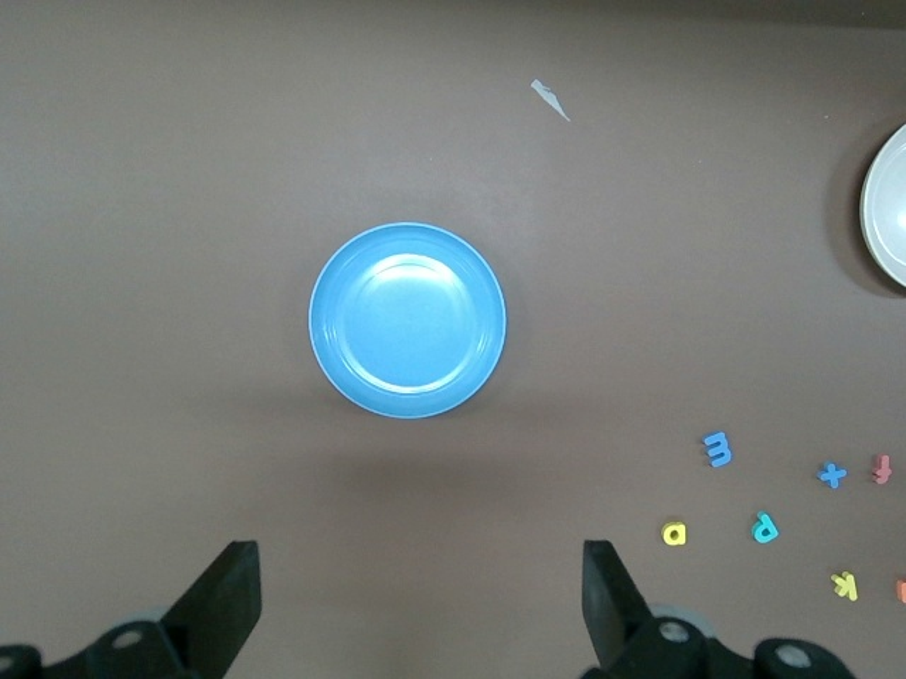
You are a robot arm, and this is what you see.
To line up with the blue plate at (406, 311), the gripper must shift left.
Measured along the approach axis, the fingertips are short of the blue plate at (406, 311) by 409 mm.
